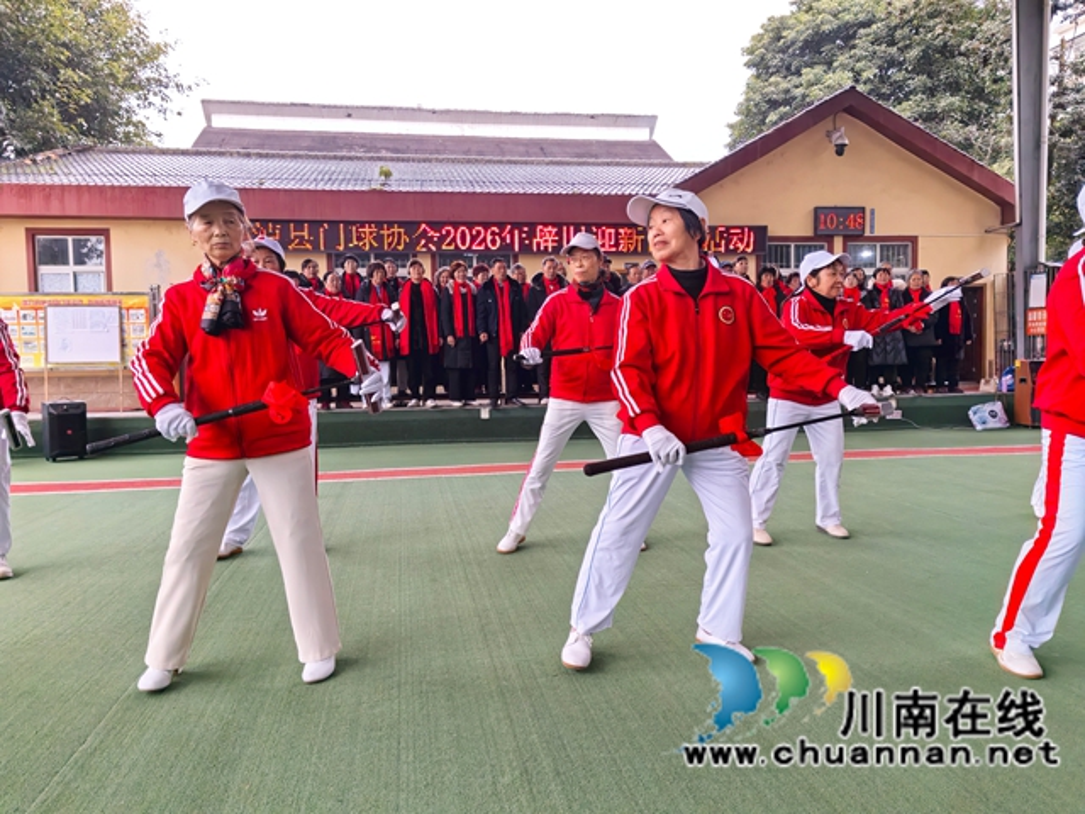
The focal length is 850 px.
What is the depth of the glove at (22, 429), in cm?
390.0
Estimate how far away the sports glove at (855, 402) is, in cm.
265.0
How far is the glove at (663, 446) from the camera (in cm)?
258.0
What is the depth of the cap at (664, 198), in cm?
268.0
